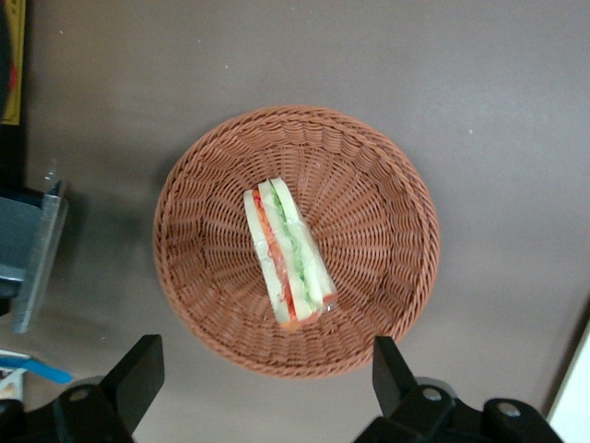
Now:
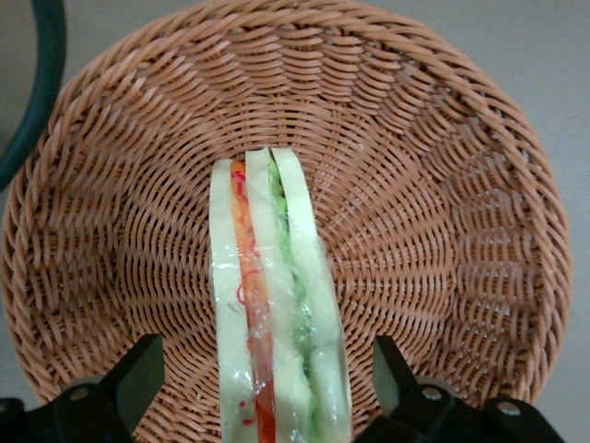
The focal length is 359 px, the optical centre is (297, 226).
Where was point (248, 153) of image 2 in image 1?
[260, 184]
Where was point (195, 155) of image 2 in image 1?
[233, 190]
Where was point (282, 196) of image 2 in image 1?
[280, 204]
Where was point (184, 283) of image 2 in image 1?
[243, 259]
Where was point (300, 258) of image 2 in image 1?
[292, 232]
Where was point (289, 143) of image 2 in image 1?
[280, 172]
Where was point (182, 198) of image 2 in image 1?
[231, 214]
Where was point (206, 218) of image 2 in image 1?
[246, 221]
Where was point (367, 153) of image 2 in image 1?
[323, 167]
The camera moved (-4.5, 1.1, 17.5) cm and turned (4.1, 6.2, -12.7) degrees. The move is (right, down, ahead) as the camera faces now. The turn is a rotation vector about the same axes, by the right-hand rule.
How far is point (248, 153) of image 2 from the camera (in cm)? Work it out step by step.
Match in image 1: (260, 184)
Lens distortion: small
Without the rotation = (260, 184) rotated by (-4.1, -6.2, 12.7) degrees = (228, 198)
Parallax in y = 198 - 153 = 45 px
Pixels from centre = 198 - 226 = -28 px
Depth = (focal length * move down - pixels from centre * move ahead) / parallax = (359 * 1.1 - (-28) * 17.5) / 45 = (394.9 - (-490)) / 45 = 884.9 / 45 = 19.7 cm
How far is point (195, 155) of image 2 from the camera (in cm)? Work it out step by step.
Match in image 1: (233, 190)
Lens distortion: small
Without the rotation = (233, 190) rotated by (-4.1, -6.2, 12.7) degrees = (200, 197)
Parallax in y = 197 - 155 = 42 px
Pixels from centre = 197 - 226 = -29 px
Depth = (focal length * move down - pixels from centre * move ahead) / parallax = (359 * 1.1 - (-29) * 17.5) / 42 = (394.9 - (-507.5)) / 42 = 902.4 / 42 = 21.5 cm
